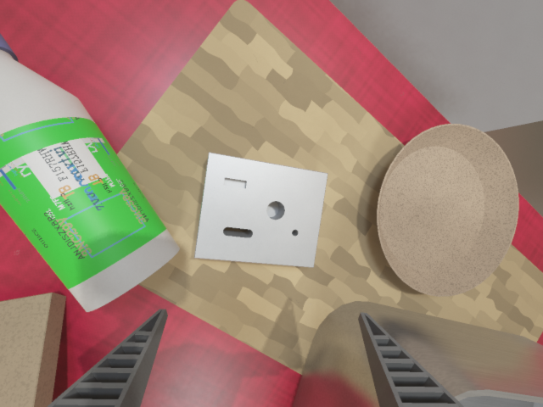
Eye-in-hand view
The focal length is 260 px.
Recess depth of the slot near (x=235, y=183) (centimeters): 0.5
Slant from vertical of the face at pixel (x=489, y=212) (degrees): 41
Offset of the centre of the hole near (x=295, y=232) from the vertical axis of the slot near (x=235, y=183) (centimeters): 5.5
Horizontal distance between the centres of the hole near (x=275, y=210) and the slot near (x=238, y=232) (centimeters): 3.0
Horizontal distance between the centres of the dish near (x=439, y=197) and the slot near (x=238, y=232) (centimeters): 17.7
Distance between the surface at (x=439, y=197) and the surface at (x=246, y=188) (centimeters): 17.6
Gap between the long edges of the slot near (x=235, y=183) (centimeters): 0.5
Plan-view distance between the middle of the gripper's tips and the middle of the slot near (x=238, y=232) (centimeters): 3.3
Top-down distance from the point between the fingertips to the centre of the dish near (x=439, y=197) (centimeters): 17.4
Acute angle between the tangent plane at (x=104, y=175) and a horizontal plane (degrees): 53
